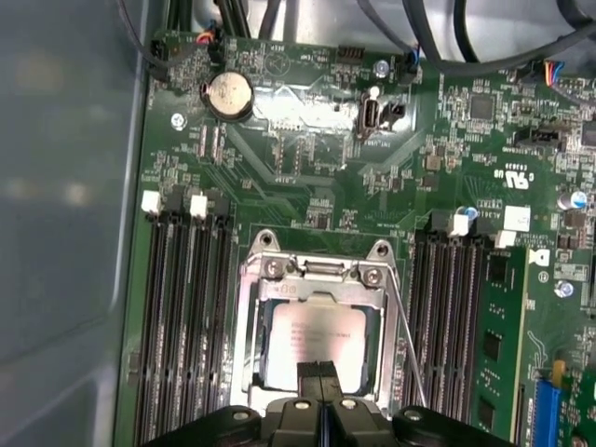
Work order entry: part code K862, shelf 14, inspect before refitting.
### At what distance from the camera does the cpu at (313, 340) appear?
approx. 6.6 in

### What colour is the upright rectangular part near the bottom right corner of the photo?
It is blue.

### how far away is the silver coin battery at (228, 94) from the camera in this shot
approx. 6.7 in

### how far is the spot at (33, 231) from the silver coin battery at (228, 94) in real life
approx. 3.9 in

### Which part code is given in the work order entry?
The part code is K862.

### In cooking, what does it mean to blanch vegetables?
It means boiling them briefly and then cooling them quickly in cold water.

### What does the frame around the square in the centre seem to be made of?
The frame seems to be made of metal.

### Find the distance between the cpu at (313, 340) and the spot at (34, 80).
approx. 5.5 in

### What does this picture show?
It shows a green computer motherboard with a processor in its socket, rows of memory slots on both sides, a coin battery and cables at the top, and a black gripper at the bottom edge.

